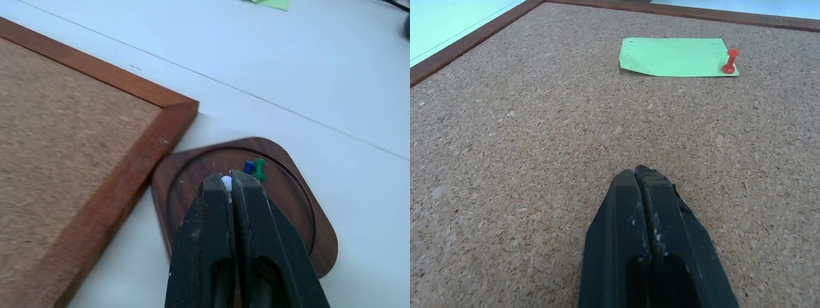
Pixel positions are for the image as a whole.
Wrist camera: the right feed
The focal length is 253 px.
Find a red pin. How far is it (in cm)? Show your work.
Location: (729, 61)
Edges: (727, 73), (734, 49)
Size in the image = √((734 − 727)² + (73 − 49)²) = 25 px
Real size ≈ 1.5 cm
Depth = focal length × real size ÷ size in the image = 253 × 1.5 ÷ 25 = 15.2 cm
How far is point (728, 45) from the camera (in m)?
0.18
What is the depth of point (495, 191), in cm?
10.7
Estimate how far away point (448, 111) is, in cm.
14.4
